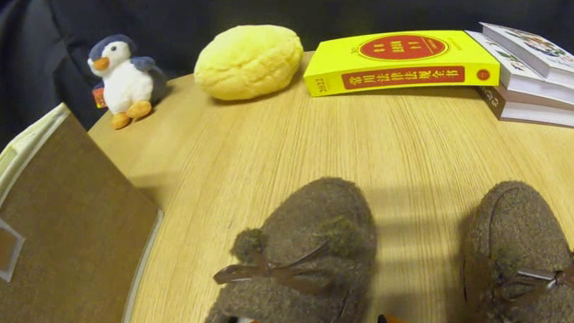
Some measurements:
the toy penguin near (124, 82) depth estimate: 0.469 m
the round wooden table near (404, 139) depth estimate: 0.291 m
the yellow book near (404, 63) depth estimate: 0.327 m
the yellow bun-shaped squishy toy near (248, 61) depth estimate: 0.372 m
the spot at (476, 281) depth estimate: 0.119 m
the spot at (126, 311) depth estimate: 0.200 m
